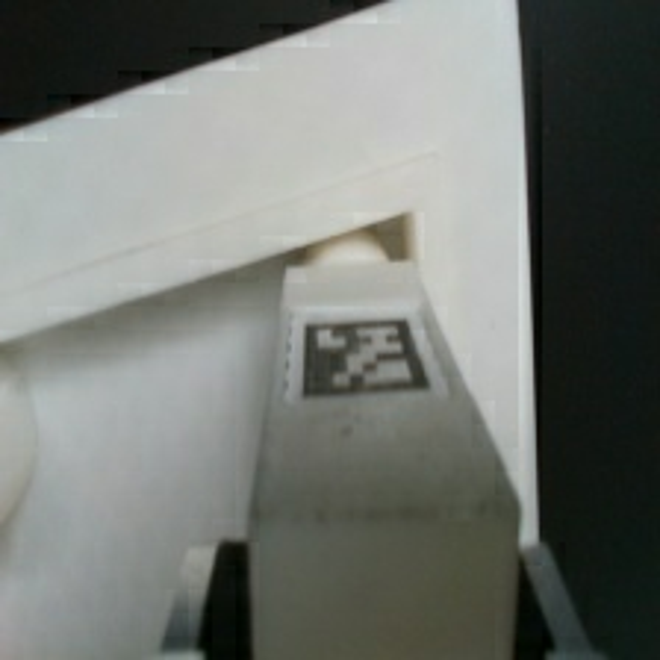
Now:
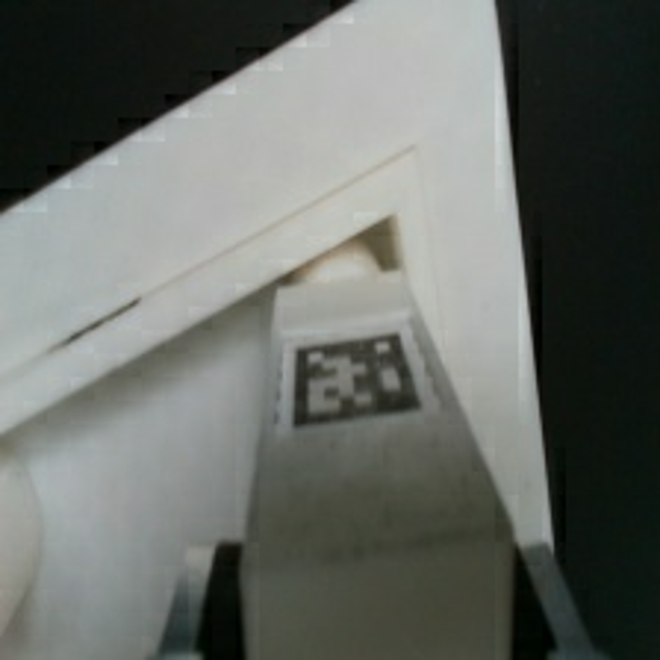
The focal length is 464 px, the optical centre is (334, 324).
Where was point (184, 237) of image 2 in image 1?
[190, 188]
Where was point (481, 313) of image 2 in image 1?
[485, 336]
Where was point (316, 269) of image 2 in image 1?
[327, 252]
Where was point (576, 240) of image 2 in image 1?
[576, 291]
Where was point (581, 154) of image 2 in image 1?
[587, 208]
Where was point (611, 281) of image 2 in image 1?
[607, 340]
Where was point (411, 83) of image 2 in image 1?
[432, 88]
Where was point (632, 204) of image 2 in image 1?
[631, 269]
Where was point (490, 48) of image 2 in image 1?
[513, 72]
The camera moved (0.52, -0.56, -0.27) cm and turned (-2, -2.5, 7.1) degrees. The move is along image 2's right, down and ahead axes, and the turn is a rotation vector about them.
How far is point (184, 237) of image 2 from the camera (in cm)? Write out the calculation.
In image 1: (190, 188)
Lens distortion: small, but non-square pixels can throw off triangulation
Estimated depth ~ 10.9 cm
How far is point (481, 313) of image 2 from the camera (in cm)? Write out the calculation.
In image 1: (485, 336)
Lens distortion: small
With the camera's turn undone = (485, 336) rotated by (2, 2.5, -7.1) degrees = (507, 300)
Parallax in x = 507 - 481 = 26 px
Pixels from centre = 507 - 334 = 173 px
Depth = (focal length * move right - pixels from centre * move ahead) / parallax = (464 * 0.52 - 173 * (-0.27)) / 26 = (241.28 - (-46.71)) / 26 = 287.99 / 26 = 11.1 cm
